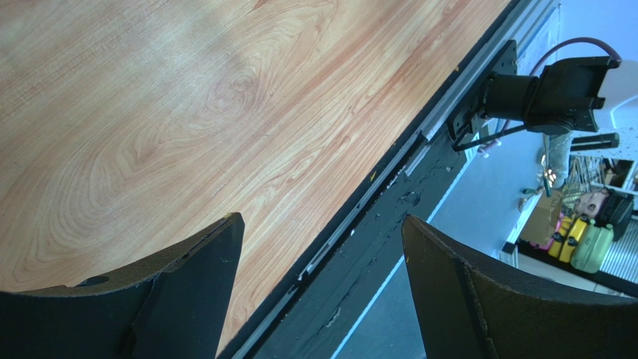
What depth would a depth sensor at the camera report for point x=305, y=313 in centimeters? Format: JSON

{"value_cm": 35.0}

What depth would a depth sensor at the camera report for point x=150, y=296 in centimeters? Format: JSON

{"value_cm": 7.0}

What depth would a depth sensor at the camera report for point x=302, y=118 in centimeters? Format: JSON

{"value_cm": 27.6}

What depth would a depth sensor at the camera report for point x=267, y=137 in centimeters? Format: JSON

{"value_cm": 25.9}

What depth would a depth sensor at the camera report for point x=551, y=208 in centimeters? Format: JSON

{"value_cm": 312.5}

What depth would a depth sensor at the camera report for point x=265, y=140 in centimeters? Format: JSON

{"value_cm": 25.8}

